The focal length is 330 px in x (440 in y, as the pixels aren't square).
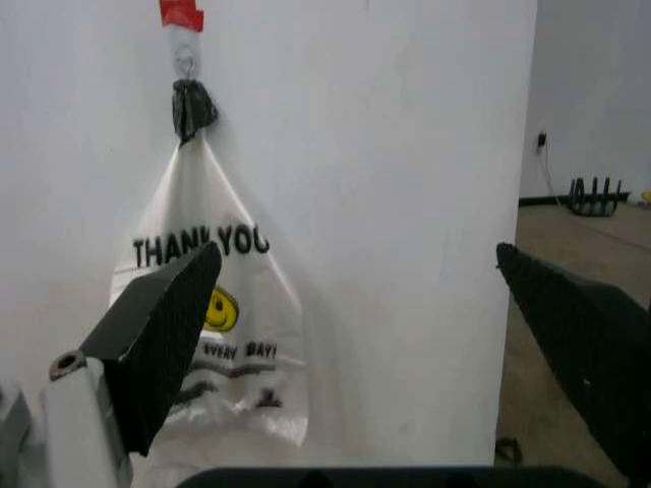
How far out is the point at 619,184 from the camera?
2583 mm

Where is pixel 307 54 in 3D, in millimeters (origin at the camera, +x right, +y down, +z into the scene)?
(-22, -207, 475)

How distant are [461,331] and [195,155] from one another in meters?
0.486

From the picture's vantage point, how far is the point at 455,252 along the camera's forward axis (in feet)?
1.788

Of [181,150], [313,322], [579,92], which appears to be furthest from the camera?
[579,92]

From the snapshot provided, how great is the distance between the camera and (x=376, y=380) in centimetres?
58.7

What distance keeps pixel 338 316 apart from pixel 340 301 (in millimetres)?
21

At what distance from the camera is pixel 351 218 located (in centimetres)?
52.5

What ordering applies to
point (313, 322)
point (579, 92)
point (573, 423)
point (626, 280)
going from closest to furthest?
point (313, 322), point (573, 423), point (626, 280), point (579, 92)

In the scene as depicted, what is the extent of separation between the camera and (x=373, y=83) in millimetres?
487

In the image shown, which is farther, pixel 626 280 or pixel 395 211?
pixel 626 280

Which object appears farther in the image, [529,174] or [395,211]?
[529,174]

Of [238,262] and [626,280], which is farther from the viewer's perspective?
[626,280]

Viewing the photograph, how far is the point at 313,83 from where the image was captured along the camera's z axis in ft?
1.585

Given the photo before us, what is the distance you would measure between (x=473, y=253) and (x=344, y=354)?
25.1cm

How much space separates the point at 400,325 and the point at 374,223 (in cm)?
14.4

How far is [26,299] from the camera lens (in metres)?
0.534

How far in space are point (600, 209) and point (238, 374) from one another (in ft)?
10.303

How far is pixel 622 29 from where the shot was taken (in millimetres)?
2354

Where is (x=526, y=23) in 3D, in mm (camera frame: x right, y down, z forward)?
(301, -247, 484)

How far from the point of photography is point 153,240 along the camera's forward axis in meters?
0.488

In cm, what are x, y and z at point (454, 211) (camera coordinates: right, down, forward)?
(21.1, -4.2, 53.1)

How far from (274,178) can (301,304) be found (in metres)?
0.161
